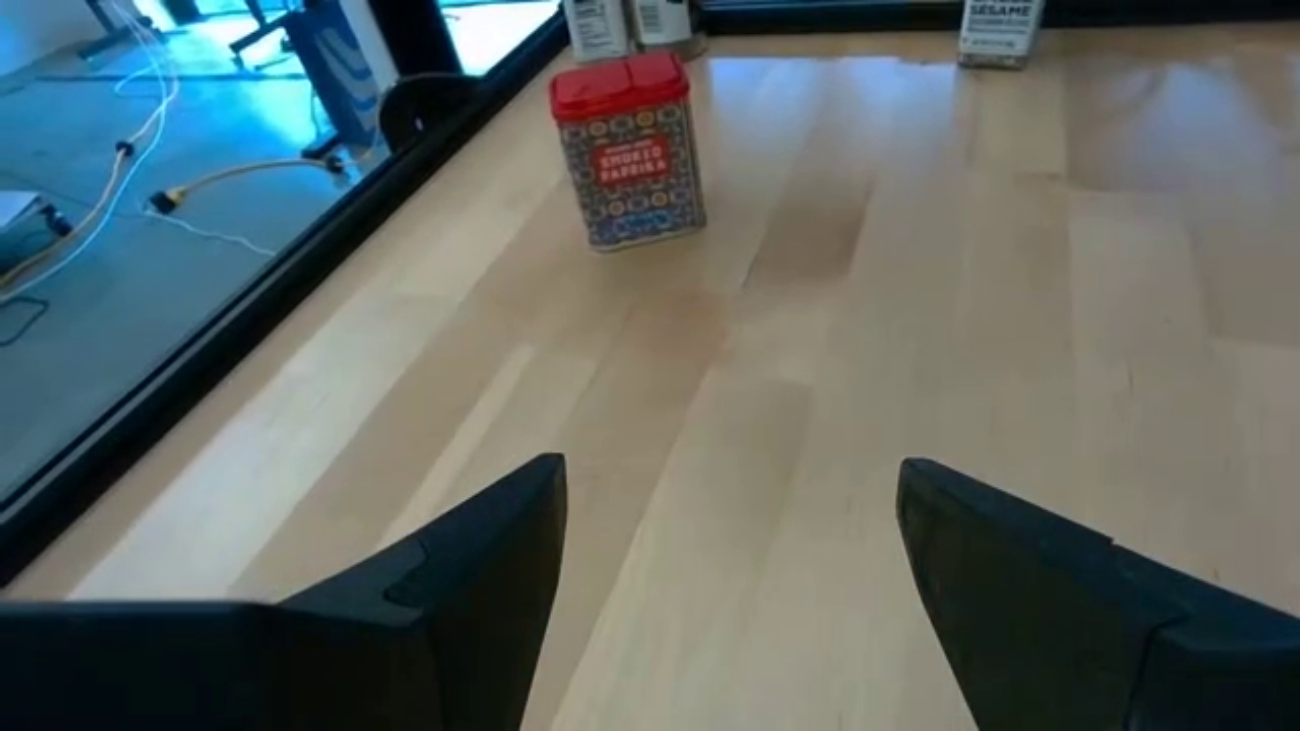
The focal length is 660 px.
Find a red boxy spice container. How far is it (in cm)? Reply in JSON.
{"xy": [620, 100], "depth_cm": 30.1}
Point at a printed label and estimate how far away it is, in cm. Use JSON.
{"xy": [634, 161], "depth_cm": 32.0}
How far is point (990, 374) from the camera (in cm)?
25.8
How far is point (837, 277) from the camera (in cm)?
31.2
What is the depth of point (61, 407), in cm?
177.1
